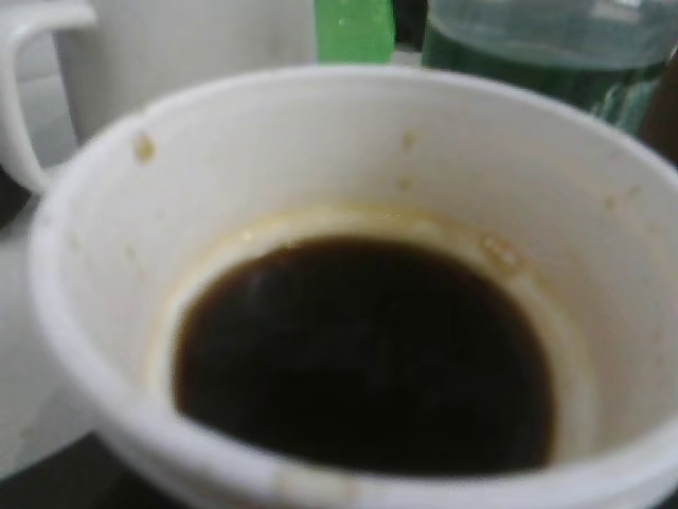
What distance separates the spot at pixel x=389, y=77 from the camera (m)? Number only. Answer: 0.084
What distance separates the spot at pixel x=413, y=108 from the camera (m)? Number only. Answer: 0.086
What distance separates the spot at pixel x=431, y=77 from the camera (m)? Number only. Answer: 0.083
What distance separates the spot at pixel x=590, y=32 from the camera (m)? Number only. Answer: 0.109
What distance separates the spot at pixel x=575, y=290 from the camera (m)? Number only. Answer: 0.077
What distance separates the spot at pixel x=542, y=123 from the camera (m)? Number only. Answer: 0.077
